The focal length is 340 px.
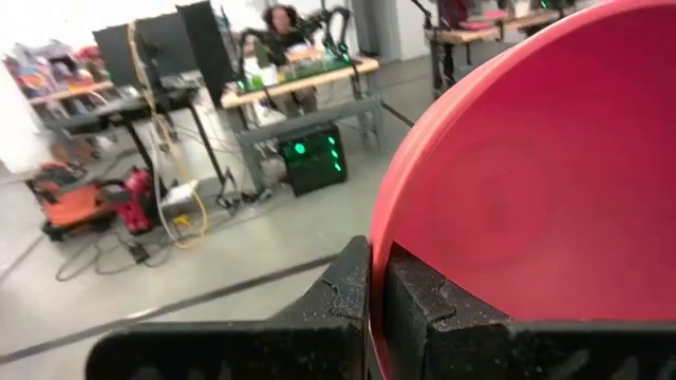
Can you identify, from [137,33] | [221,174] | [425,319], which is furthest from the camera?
[221,174]

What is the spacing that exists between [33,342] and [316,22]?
117.99 inches

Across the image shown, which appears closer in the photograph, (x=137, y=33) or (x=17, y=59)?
(x=137, y=33)

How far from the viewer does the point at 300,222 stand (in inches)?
97.65

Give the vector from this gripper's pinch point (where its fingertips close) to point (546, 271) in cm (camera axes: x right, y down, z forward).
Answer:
(7.7, 1.4, 3.5)

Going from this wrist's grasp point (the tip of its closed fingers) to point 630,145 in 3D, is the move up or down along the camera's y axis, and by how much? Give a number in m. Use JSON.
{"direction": "up", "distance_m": 0.037}

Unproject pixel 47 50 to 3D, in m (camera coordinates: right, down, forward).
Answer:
(-3.394, -1.652, 3.902)

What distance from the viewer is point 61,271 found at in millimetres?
2484

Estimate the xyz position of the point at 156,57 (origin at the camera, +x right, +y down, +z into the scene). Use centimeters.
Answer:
(-136.4, -100.5, 250.6)

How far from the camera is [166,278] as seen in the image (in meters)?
2.19

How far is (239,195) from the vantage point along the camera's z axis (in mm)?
2900

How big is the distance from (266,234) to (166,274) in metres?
0.69

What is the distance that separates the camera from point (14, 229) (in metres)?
3.29

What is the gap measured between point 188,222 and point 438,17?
3.01 m

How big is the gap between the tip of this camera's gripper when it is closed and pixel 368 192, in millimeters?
2573

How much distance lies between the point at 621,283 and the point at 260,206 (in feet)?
9.12

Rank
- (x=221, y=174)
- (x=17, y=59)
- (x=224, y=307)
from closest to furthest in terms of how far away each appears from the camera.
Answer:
(x=224, y=307)
(x=221, y=174)
(x=17, y=59)

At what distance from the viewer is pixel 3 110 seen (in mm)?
3948

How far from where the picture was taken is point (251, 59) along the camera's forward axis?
2894 millimetres

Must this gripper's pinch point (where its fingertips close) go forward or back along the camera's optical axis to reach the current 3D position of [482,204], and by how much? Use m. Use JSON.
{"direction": "forward", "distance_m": 0.027}

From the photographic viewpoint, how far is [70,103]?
400.2 centimetres

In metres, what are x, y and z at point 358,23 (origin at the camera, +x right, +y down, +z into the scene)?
(0.273, -2.677, 5.372)

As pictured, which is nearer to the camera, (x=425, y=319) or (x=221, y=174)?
(x=425, y=319)

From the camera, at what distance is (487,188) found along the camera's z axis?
135 mm

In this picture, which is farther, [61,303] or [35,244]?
[35,244]

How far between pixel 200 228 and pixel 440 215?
2.77m

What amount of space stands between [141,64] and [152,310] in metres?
1.67
